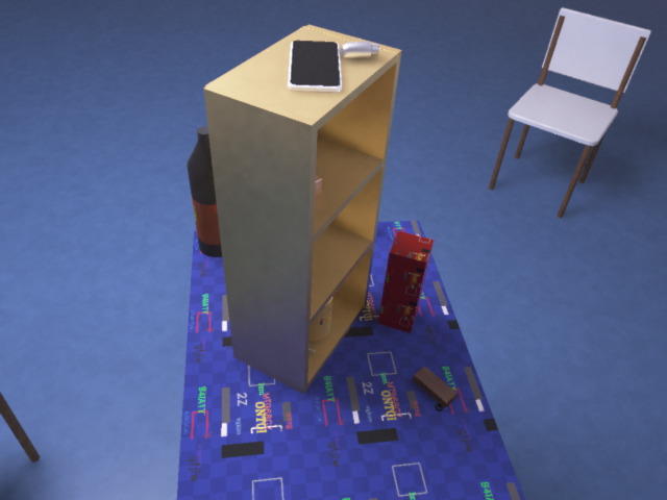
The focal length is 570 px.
The phone seen at (x=315, y=67) sits 77.2 cm from the camera.
From the viewpoint of this photo, the plug seen at (x=360, y=50) is 80.2 cm away.
Comparing the surface at (x=404, y=257) with the surface at (x=539, y=367), the object at greater depth is the surface at (x=539, y=367).
The plug seen at (x=360, y=50) and the box seen at (x=404, y=280) are 45.7 cm apart.
The block seen at (x=435, y=386) and the surface at (x=419, y=308) are 21.3 cm apart.
In camera coordinates, the surface at (x=419, y=308) has a depth of 123.5 cm.
The box seen at (x=404, y=280) has a depth from the camera of 109.1 cm.
Of the two, the surface at (x=585, y=324) and the surface at (x=441, y=388), the one nearest the camera is the surface at (x=441, y=388).
